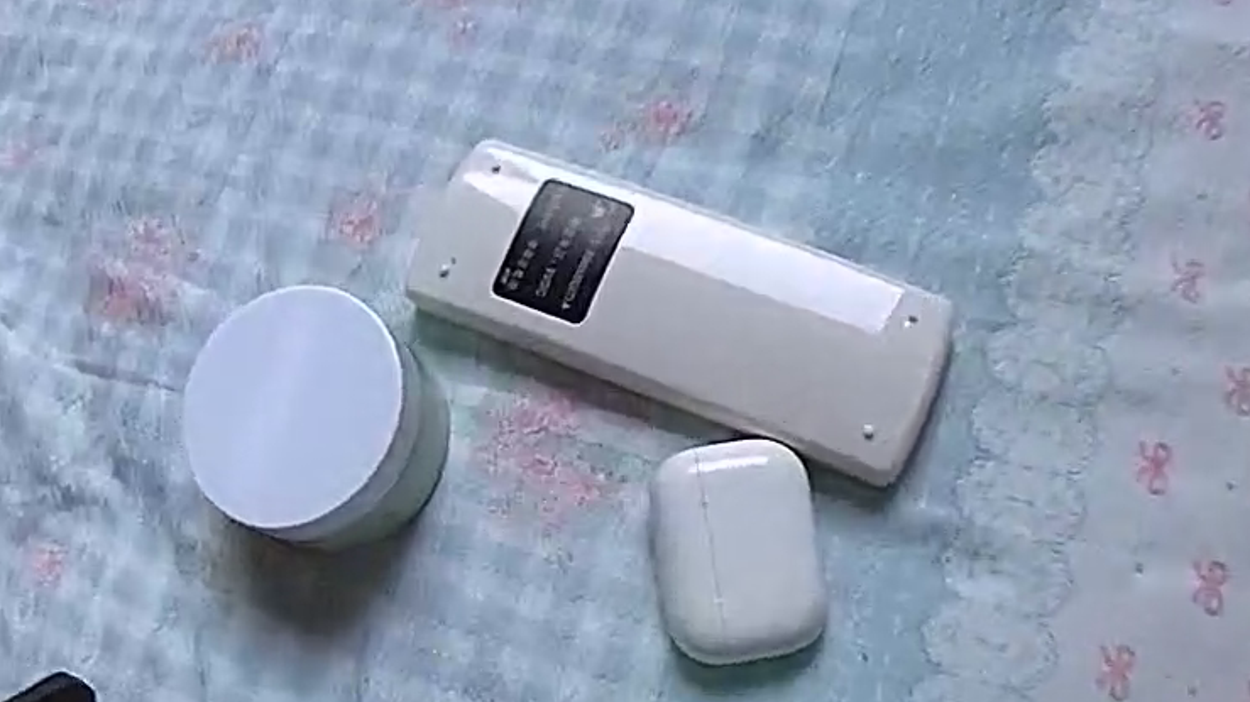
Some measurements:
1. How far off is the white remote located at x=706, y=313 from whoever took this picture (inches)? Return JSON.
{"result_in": 10.8}
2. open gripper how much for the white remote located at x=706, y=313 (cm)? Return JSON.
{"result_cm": 5.4}
